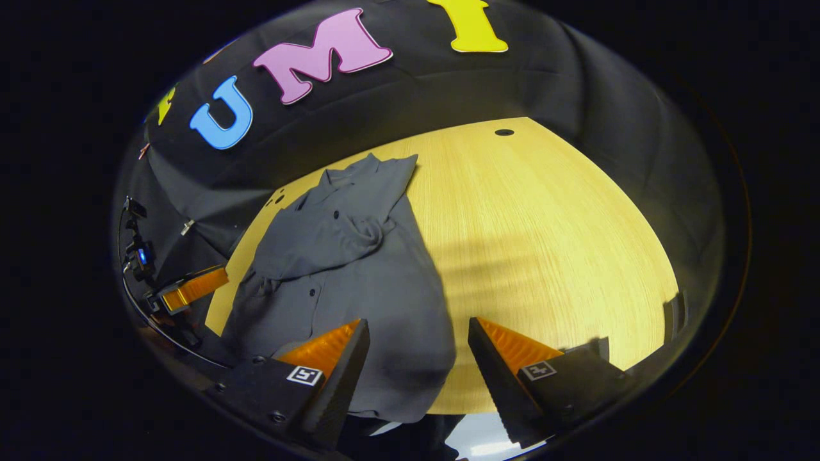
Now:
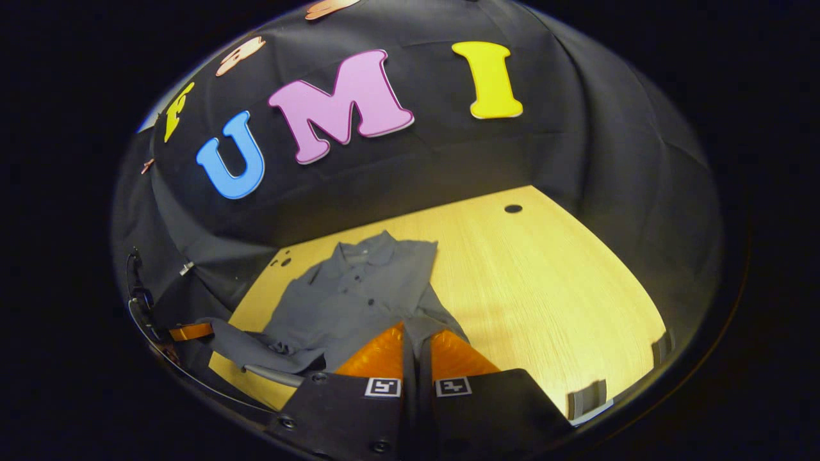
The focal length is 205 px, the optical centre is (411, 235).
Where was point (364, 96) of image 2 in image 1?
[343, 42]
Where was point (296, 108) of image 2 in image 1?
[279, 62]
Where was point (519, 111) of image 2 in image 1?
[504, 48]
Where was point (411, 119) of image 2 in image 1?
[390, 54]
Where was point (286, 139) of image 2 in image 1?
[271, 89]
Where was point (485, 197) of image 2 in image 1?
[477, 124]
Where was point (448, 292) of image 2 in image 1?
[423, 204]
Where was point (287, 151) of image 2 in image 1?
[272, 98]
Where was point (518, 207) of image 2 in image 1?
[510, 131]
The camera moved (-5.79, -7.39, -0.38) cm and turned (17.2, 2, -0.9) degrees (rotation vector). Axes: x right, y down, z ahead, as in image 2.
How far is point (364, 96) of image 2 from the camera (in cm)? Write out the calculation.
Match in image 1: (343, 42)
Lens distortion: too large to triangulate
Depth by eye ~ 39.8 cm
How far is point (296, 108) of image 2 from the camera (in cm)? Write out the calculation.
Match in image 1: (279, 62)
Lens distortion: too large to triangulate
Depth by eye ~ 38.8 cm
